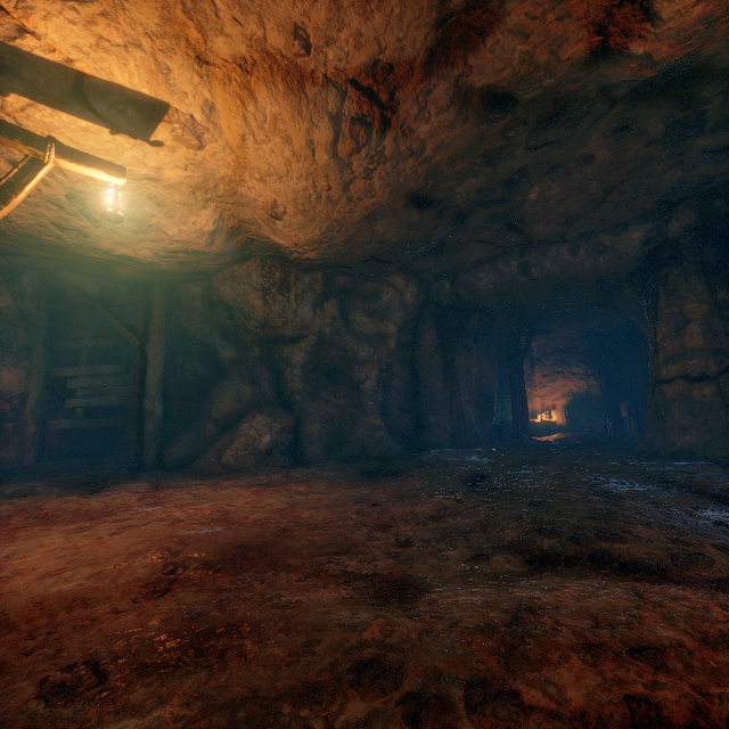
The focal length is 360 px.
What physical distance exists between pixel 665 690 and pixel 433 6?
5.14 meters

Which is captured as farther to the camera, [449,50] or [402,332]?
[402,332]

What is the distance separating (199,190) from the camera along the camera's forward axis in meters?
6.12

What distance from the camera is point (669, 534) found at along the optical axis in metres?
2.88

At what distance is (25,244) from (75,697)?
7.95 metres

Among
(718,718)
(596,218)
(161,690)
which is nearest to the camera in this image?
(718,718)

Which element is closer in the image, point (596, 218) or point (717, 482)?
point (717, 482)

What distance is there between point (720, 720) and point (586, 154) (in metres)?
7.03

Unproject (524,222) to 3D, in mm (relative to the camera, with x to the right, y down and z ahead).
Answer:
(3574, -3167, 8141)

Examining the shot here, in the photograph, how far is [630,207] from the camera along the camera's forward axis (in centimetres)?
750

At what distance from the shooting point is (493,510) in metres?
3.61

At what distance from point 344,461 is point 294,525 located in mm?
5170

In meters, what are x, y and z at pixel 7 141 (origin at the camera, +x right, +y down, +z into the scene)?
(-3.64, -2.27, 3.71)

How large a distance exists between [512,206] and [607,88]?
9.98ft

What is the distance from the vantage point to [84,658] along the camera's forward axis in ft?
5.38

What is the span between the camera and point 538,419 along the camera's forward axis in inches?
699

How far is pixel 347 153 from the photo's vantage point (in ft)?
17.1

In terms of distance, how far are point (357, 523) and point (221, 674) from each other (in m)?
2.24

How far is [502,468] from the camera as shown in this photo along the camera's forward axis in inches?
277

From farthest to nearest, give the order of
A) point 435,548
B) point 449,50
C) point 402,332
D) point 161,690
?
1. point 402,332
2. point 449,50
3. point 435,548
4. point 161,690

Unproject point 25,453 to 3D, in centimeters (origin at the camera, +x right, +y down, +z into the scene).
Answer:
(-843, 223, 907)

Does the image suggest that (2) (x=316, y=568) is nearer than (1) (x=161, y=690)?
No

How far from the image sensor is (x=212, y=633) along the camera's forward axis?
1780 mm
